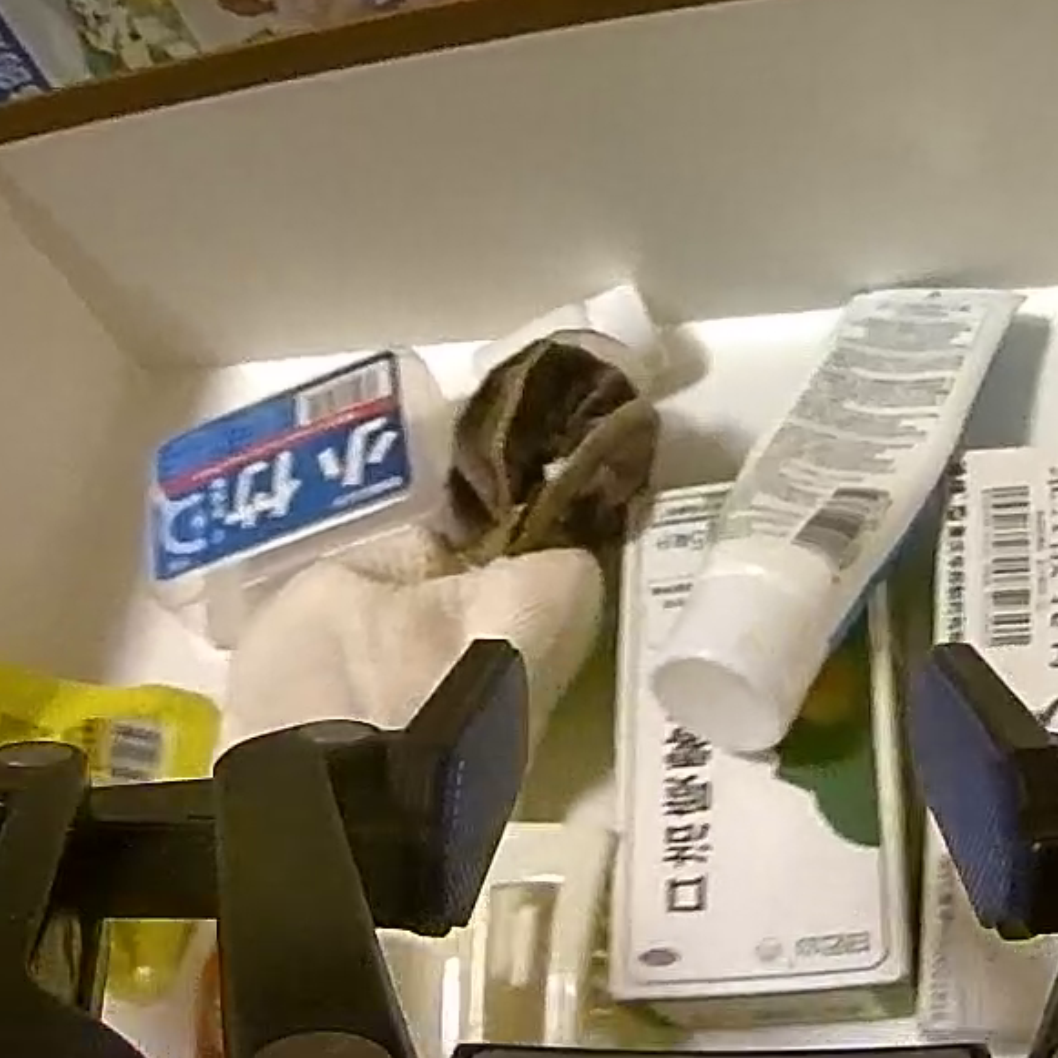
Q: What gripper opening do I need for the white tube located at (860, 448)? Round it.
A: roughly 4 centimetres
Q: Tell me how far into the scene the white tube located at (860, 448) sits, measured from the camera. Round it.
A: roughly 30 centimetres
